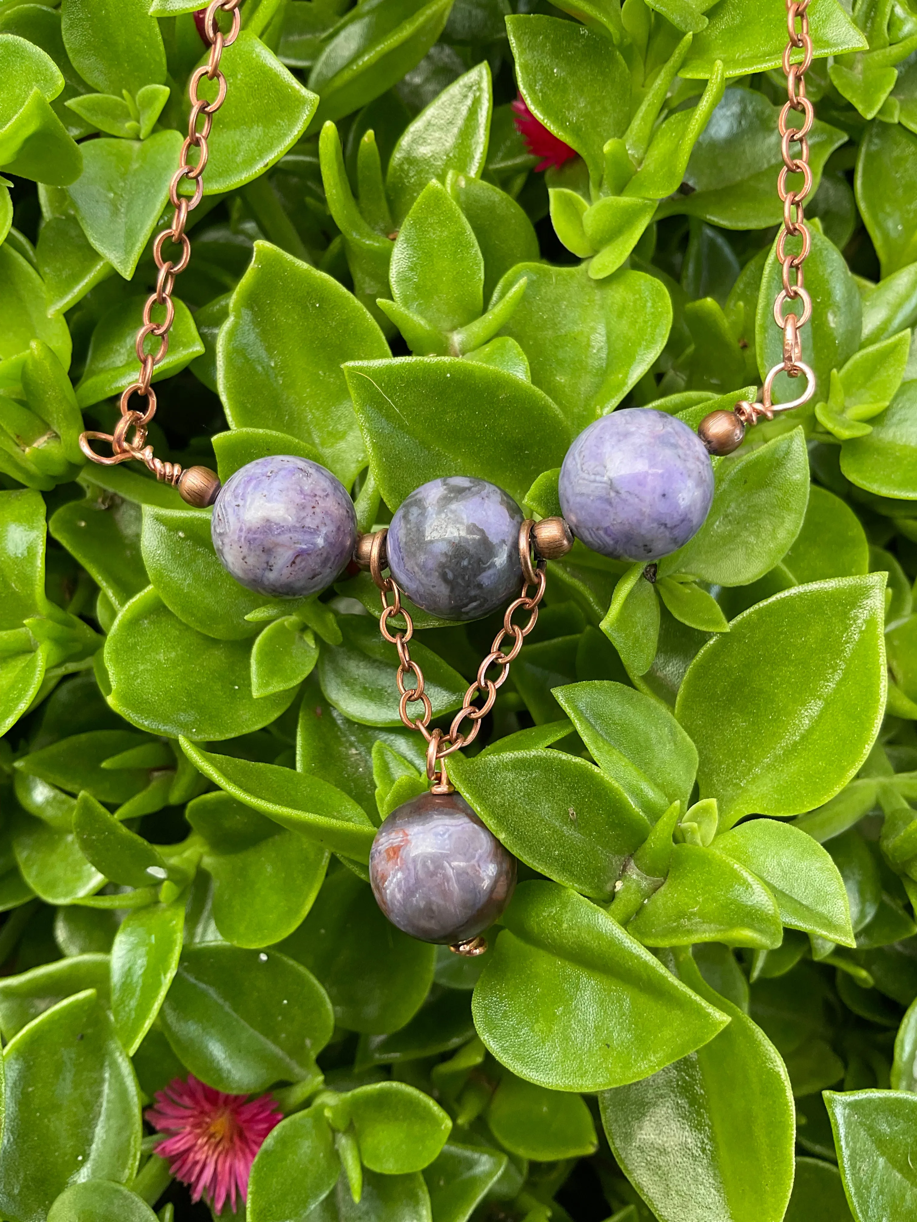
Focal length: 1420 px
Can you measure the round gemstone bead at (636, 484) to the pink flower at (212, 1136)? Use meters. A rough figure will do.

0.08

How far is the spot at (460, 107) from where the picture was taken? Use meters. A rough figure will do.

0.16

Checking: how far is the round gemstone bead at (636, 484) from my camera right now? Use meters. A rough figure will do.

0.14

